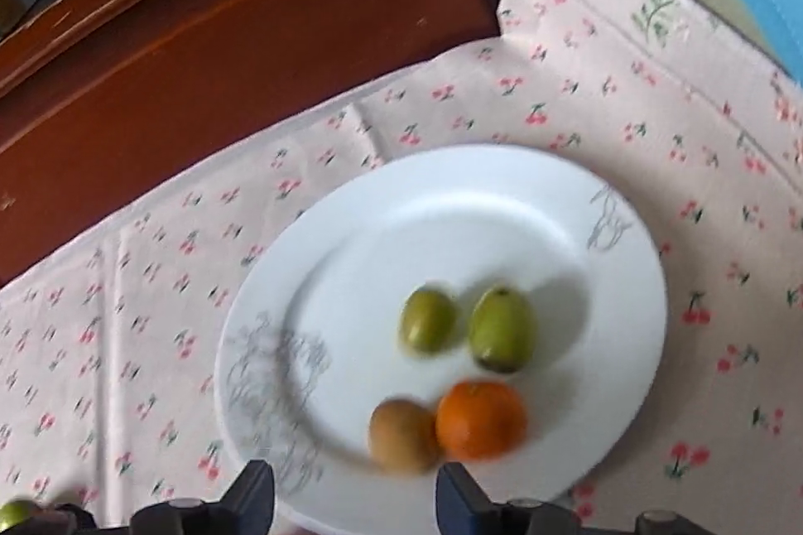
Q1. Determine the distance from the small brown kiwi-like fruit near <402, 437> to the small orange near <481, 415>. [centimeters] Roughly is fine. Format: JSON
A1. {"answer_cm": 3}

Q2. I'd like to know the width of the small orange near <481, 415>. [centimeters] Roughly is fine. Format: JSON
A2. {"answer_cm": 3}

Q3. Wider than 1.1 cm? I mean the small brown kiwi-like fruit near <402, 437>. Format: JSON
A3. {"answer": true}

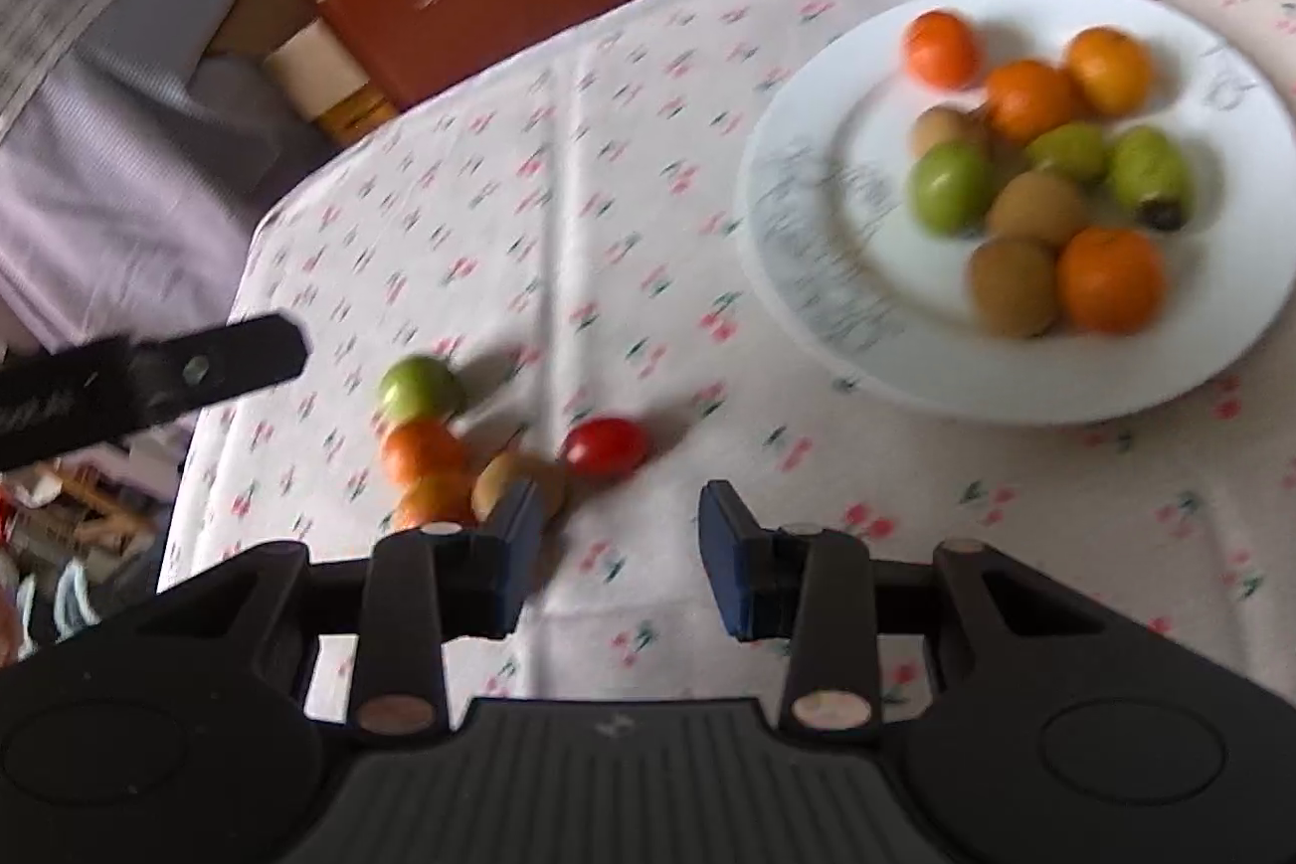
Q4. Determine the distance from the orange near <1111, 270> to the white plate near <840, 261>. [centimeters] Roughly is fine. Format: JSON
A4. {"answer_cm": 9}

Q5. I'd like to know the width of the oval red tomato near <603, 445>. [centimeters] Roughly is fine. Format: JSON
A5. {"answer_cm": 2}

